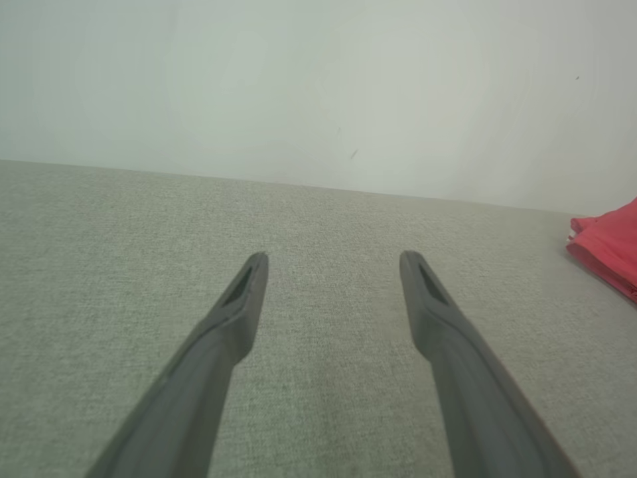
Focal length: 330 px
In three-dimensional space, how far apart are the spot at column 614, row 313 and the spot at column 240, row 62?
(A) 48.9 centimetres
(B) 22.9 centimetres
(A)

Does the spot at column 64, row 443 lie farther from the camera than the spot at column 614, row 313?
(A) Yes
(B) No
(B)

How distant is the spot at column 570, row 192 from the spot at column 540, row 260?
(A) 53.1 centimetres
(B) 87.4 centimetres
(A)

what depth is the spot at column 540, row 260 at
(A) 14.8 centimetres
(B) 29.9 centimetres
(B)

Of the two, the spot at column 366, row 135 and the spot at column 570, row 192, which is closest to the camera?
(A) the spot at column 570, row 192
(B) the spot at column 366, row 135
(B)

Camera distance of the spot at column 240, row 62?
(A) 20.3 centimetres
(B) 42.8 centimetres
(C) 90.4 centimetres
(B)

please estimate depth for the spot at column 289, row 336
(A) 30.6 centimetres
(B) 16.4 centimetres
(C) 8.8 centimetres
(B)

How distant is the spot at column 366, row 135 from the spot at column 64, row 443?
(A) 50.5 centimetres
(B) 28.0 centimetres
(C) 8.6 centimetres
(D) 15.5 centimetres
(A)

